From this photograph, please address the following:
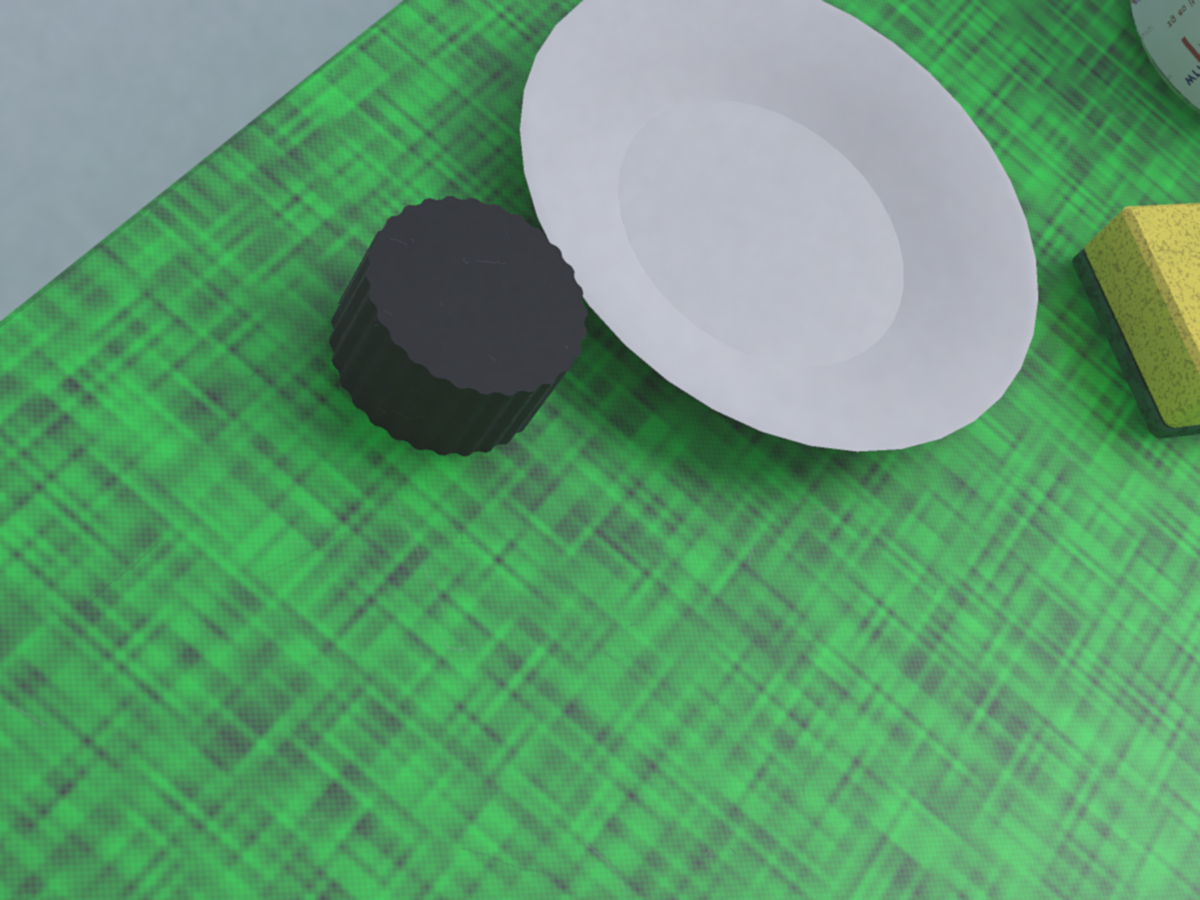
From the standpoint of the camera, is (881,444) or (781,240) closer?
(881,444)

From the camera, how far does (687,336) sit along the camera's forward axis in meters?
0.579

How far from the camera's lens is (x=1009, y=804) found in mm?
556

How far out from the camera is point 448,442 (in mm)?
533

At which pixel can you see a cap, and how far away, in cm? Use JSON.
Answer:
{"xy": [457, 326], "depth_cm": 52.1}

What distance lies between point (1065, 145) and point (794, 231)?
125 mm

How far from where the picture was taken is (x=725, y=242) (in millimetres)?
607

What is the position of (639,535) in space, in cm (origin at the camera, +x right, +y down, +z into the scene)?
(1.0, 2.2, 55.1)

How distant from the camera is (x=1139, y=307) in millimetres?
642

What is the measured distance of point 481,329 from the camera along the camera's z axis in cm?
52.3

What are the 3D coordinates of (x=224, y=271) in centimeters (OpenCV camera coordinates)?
(-9.5, -4.5, 53.9)

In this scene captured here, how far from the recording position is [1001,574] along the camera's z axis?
0.593m

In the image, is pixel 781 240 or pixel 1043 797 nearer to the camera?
pixel 1043 797

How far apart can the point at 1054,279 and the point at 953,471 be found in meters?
0.090

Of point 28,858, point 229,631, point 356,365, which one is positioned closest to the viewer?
point 28,858

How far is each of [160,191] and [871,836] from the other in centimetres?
91.7

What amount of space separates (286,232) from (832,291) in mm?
160

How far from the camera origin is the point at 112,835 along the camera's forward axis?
18.01 inches
